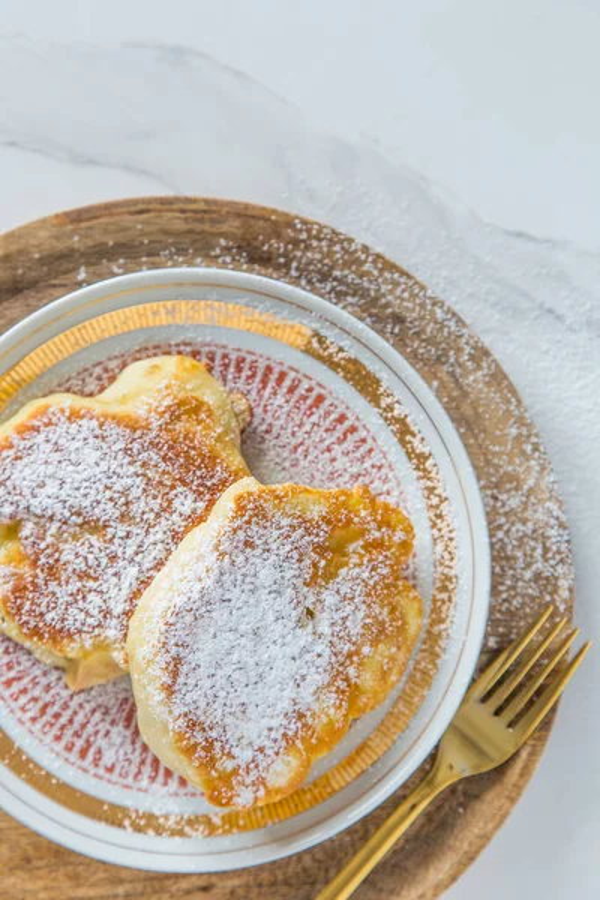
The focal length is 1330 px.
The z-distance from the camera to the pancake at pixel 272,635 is 42 centimetres.
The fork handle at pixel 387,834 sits 45 centimetres from the camera.
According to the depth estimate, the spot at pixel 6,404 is 44 centimetres from the camera.
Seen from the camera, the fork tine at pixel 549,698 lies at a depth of 46 centimetres.
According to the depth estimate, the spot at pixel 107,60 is 48 centimetres from the camera.
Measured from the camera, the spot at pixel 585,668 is 48 centimetres away.
